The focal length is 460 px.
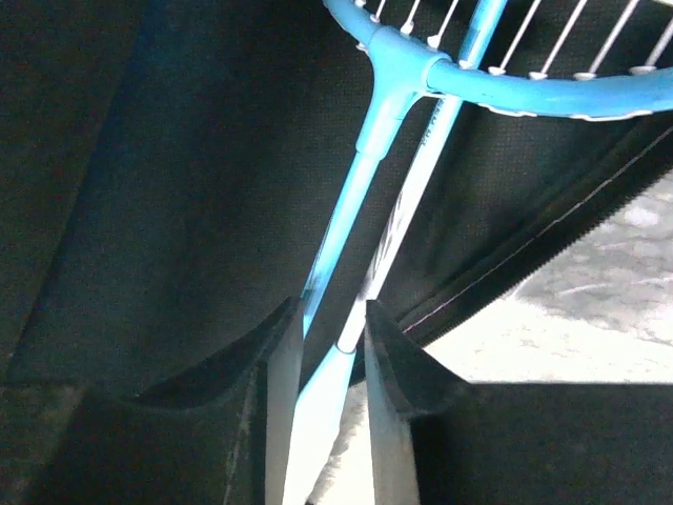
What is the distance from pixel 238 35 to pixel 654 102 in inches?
5.71

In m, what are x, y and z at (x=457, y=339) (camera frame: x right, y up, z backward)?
(0.051, -0.037, -0.191)

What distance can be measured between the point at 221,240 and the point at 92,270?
90 millimetres

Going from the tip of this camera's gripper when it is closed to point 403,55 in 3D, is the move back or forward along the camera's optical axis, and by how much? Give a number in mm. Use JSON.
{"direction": "back", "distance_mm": 22}

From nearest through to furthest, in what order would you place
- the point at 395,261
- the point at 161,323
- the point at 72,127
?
1. the point at 395,261
2. the point at 72,127
3. the point at 161,323

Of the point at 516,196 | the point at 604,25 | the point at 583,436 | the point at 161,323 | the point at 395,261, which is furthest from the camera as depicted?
the point at 161,323

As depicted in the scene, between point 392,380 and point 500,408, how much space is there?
0.050 metres

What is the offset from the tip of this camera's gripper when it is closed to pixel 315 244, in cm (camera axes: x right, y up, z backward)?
(-0.7, 2.1, -4.7)

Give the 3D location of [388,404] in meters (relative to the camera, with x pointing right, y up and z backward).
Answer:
(0.008, -0.023, -0.068)

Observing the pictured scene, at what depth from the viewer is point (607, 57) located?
138 millimetres

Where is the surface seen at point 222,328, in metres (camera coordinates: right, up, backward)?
(-0.058, -0.039, -0.233)

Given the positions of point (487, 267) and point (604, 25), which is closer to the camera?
point (604, 25)

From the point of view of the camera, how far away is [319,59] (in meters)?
0.169

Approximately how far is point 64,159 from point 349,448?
20.6 cm

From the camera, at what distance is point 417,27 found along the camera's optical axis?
15.3cm

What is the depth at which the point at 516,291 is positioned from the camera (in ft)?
0.575

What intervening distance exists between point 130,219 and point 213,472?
7.82 inches

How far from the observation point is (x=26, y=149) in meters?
0.233

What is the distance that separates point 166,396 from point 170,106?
16.2 cm

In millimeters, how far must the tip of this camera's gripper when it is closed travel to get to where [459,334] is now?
69

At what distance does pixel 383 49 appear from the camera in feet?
0.427

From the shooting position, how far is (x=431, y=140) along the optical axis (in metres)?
0.150

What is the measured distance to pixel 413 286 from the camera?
18.6 centimetres

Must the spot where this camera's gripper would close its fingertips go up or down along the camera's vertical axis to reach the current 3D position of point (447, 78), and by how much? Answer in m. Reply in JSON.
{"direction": "up", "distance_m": 0.064}

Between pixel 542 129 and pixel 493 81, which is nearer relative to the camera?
pixel 493 81

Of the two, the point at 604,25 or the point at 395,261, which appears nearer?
the point at 604,25

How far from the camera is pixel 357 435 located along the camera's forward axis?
229 mm
